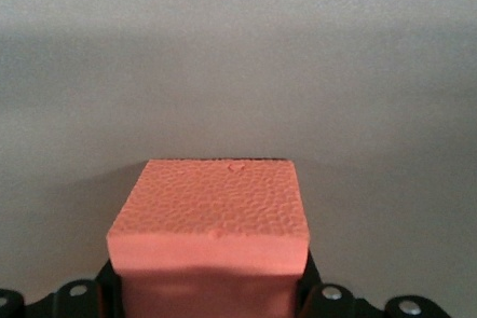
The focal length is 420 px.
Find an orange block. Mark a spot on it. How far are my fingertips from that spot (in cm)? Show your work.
Where the fingertips would meet: at (215, 267), depth ≈ 16.4 cm
Orange block: at (208, 234), depth ≈ 11.7 cm
Ahead = object depth − fingertip depth = 11.7 − 16.4 = -4.7 cm
Right of the fingertips ≈ 0.1 cm
Down from the fingertips ≈ -2.7 cm
Distance = √(ahead² + right² + down²) = √((-4.7)² + 0.1² + (-2.7)²) = 5.4 cm
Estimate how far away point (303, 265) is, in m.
0.121
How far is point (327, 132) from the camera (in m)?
0.176
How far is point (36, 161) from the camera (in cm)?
17.1
